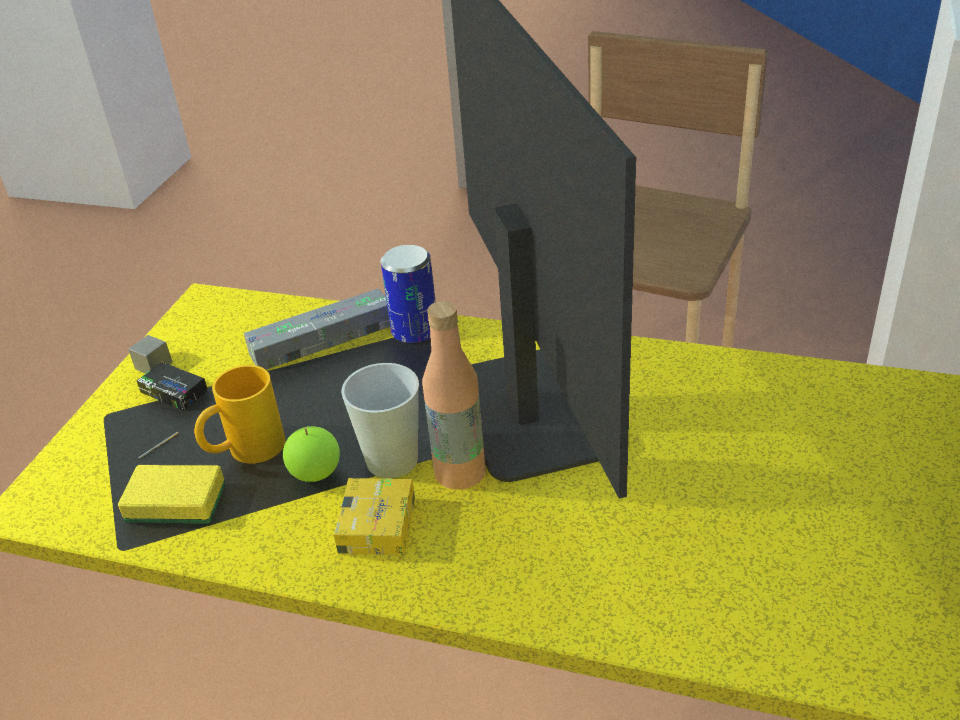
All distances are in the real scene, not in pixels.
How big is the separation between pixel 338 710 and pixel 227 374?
1030mm

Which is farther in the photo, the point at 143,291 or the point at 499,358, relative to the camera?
the point at 143,291

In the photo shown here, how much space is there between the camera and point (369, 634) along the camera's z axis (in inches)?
84.30

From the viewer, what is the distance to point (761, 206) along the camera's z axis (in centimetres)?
340.3

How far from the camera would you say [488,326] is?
4.661 feet

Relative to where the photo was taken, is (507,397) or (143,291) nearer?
(507,397)

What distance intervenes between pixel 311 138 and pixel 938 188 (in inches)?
107.82

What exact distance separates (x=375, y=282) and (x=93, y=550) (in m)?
2.112

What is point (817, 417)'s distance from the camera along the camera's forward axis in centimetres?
122.9

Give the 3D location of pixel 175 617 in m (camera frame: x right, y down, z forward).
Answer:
(-0.656, 0.555, 2.211)

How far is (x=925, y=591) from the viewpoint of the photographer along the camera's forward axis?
40.08 inches

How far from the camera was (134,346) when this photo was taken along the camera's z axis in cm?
137.7

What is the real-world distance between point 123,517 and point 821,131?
328.4cm

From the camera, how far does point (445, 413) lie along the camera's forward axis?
3.624ft

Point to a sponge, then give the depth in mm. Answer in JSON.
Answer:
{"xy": [172, 494], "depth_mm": 1157}

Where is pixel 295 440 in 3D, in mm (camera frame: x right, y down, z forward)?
(-211, 92, 1172)

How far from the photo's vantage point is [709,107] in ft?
7.886

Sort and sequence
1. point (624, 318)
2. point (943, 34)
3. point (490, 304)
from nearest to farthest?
1. point (624, 318)
2. point (943, 34)
3. point (490, 304)
